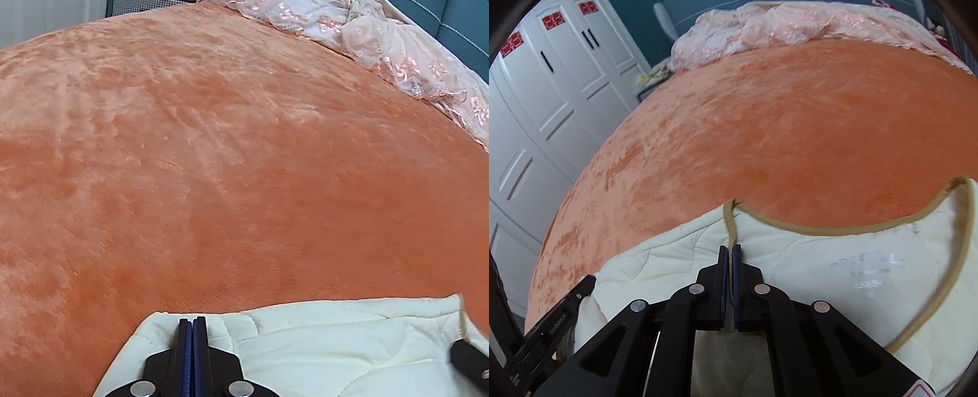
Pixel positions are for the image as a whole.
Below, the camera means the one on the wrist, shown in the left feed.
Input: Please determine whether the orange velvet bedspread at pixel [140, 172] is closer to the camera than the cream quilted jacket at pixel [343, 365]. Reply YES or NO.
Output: NO
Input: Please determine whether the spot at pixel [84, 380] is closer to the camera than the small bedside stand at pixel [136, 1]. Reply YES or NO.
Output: YES
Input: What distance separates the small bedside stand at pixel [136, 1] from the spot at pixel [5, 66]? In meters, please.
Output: 1.16m
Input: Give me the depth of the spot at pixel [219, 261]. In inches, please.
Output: 5in
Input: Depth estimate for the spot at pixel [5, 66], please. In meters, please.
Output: 0.22m
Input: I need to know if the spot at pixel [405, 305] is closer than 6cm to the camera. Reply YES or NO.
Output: NO
